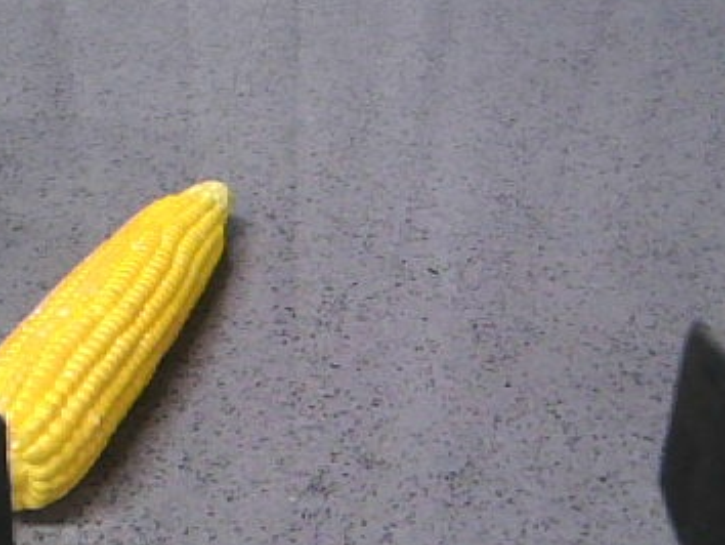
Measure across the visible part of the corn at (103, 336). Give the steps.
Actual size: about 4.9 cm
Edges: (48, 297), (155, 372)
Size in the image = sqrt((155 - 48)^2 + (372 - 297)^2) = 131 px
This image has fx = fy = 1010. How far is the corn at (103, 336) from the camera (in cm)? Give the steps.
Distance from the camera = focal length * actual size / size in the image = 1010 * 4.9 / 131 = 37.8 cm
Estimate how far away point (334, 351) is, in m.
0.423
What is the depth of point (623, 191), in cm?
52.9
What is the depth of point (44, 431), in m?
0.330
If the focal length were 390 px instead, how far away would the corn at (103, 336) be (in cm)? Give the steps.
Distance from the camera = focal length * actual size / size in the image = 390 * 4.9 / 131 = 14.6 cm
